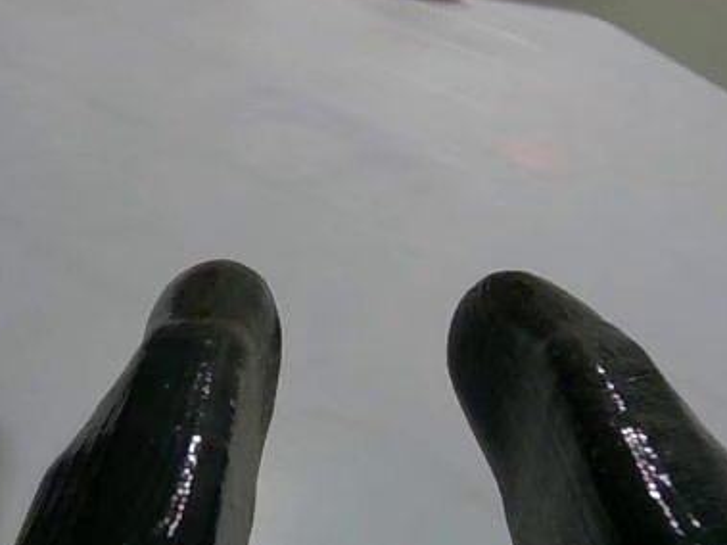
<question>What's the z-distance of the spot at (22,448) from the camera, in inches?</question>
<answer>7.8 in.</answer>
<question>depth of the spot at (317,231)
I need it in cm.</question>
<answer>33.3 cm.</answer>
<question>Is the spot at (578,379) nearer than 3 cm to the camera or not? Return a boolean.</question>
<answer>False</answer>
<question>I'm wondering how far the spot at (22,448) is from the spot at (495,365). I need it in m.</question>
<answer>0.153 m.</answer>
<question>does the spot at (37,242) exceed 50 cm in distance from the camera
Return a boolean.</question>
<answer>False</answer>
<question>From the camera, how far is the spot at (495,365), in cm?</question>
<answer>9.3 cm.</answer>
